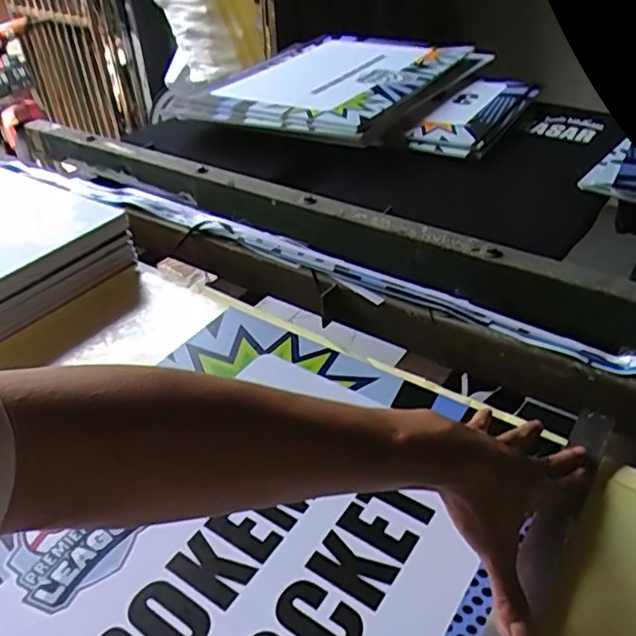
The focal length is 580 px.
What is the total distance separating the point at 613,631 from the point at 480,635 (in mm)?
88

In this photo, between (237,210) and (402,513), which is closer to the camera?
(402,513)

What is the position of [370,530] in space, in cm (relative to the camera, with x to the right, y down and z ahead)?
(4.0, 16.5, 45.3)

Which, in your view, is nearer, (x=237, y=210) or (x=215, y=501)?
(x=215, y=501)

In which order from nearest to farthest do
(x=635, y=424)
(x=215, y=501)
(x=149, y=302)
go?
(x=215, y=501)
(x=635, y=424)
(x=149, y=302)

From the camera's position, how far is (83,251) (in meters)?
0.697

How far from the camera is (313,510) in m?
0.467

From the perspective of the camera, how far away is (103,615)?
40.7 centimetres

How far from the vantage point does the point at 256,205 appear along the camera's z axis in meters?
0.873

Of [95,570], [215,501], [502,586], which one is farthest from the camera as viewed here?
[95,570]

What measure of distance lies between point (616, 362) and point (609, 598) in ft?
0.715

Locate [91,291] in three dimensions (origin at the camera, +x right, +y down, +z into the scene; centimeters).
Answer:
(-29.0, -3.4, 74.8)

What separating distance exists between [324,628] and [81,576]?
183 mm

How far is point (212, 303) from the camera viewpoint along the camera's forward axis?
2.358 feet

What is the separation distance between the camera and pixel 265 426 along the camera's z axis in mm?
312

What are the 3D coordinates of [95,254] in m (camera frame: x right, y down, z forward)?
(-0.274, -0.078, 0.719)

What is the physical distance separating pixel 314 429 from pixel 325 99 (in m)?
0.970

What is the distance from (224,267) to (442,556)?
1.558 ft

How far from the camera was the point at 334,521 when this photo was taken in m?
0.458

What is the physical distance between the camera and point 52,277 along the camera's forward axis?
0.679 meters

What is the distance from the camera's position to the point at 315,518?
460mm

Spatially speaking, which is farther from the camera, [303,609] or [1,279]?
[1,279]

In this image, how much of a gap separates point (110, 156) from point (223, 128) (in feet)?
0.681
